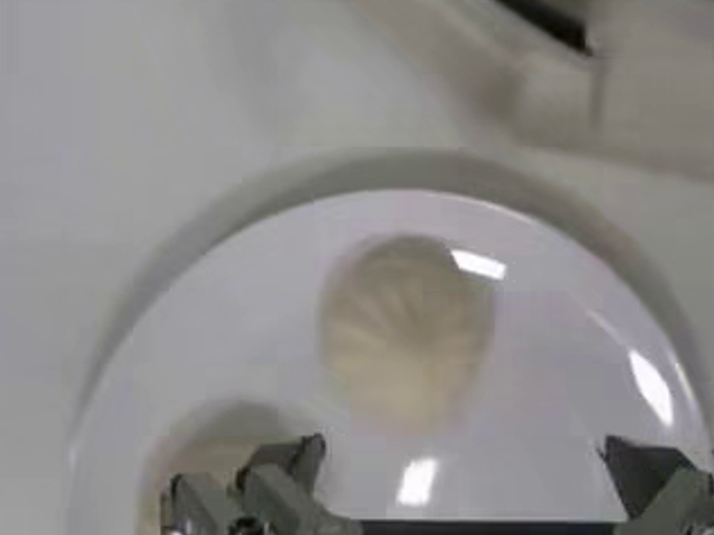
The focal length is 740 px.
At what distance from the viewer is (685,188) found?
0.372 meters

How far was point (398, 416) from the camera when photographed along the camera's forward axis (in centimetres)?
36.1

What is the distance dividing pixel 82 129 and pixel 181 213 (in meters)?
0.060

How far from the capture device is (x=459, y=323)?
1.180 feet

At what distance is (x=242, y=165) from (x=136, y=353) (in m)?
0.101

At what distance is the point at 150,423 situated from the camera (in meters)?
0.350

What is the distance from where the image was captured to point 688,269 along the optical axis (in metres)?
0.371

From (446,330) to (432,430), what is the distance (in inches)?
1.95

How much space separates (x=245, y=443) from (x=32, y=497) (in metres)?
0.100

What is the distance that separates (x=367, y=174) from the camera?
367 mm

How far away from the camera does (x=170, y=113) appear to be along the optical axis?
1.198ft

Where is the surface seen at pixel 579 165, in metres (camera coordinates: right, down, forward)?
(0.114, -0.052, 0.371)

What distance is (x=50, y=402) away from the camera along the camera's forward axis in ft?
1.178

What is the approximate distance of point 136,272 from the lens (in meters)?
0.362

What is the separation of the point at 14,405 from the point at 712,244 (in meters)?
0.353

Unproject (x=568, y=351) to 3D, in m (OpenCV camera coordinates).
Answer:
(0.105, 0.041, 0.358)

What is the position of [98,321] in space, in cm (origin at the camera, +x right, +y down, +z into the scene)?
(-12.0, 2.6, 36.1)

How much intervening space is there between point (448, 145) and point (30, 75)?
200 mm
